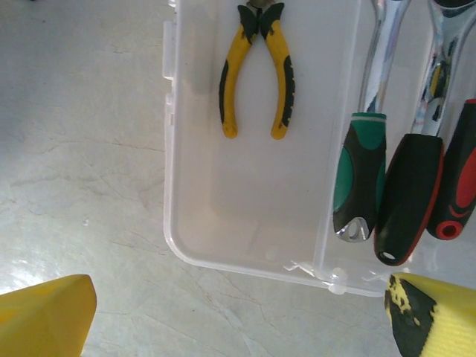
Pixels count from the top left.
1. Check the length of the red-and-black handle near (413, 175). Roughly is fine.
The overall length of the red-and-black handle near (413, 175) works out to 7 centimetres.
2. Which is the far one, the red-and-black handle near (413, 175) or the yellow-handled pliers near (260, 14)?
Between the red-and-black handle near (413, 175) and the yellow-handled pliers near (260, 14), the greater distance from the camera belongs to the yellow-handled pliers.
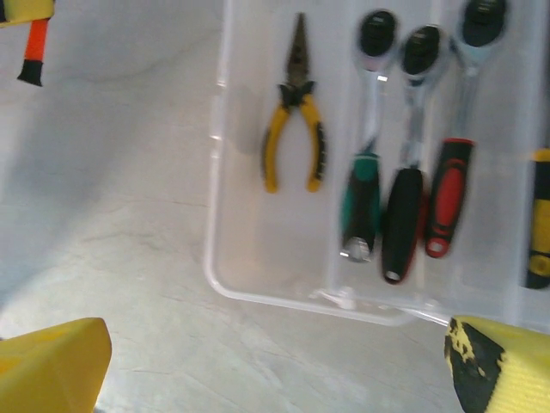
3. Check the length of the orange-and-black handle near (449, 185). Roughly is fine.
The overall length of the orange-and-black handle near (449, 185) works out to 7 centimetres.
